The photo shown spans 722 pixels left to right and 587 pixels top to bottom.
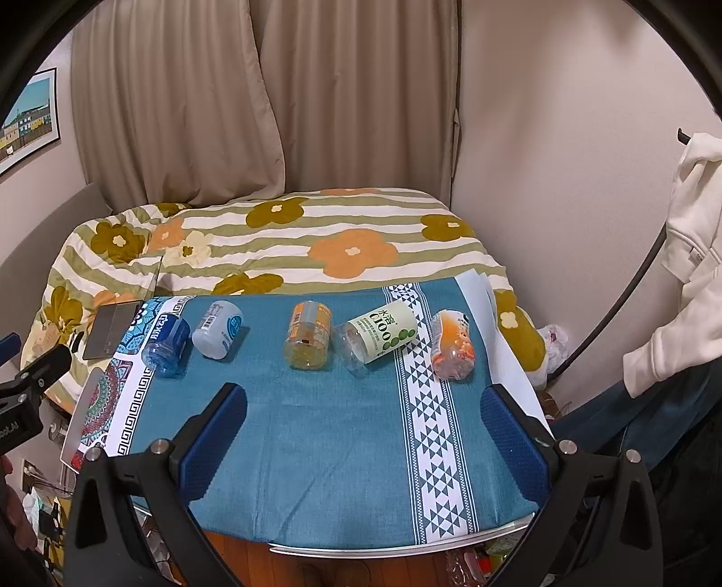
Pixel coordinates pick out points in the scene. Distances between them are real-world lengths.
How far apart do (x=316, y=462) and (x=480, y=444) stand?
0.653 feet

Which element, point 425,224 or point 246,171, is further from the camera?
point 246,171

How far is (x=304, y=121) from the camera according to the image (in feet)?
3.79

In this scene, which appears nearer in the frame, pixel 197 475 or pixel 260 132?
pixel 197 475

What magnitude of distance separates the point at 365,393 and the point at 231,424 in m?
0.27

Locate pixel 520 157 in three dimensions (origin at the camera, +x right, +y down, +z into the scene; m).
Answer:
(0.582, -0.550, 0.788)

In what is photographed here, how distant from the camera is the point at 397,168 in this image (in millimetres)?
1383

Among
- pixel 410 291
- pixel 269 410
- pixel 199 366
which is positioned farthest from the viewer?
pixel 410 291

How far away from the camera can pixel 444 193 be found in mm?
1398

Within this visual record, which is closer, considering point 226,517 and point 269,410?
point 226,517

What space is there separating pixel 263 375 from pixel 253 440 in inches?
3.84

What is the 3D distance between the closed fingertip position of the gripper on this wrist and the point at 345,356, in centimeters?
26.6

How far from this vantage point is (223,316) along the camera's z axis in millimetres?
375

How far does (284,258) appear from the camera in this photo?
89.2 centimetres

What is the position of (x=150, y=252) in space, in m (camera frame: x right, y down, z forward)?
(-0.970, -0.252, 0.984)

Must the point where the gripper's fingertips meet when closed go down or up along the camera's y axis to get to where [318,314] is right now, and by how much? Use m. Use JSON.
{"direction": "up", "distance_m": 0.027}

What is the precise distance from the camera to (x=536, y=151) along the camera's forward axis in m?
0.70

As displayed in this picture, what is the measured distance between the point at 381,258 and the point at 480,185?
667 mm

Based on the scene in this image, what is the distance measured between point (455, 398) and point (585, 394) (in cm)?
62.0

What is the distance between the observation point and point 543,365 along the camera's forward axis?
554 millimetres

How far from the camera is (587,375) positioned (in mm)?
599

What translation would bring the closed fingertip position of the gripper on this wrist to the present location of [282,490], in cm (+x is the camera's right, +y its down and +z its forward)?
(-9.0, 16.8, 12.5)

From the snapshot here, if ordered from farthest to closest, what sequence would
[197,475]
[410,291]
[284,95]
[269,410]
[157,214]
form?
[157,214] → [284,95] → [410,291] → [269,410] → [197,475]

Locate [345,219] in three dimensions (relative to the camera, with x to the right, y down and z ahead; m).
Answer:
(-0.065, -0.349, 1.060)

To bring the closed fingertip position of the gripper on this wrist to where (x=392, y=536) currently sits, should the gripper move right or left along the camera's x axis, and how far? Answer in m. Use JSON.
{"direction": "right", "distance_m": 0.031}

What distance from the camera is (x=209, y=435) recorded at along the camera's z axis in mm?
75

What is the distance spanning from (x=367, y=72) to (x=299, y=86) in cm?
33.7
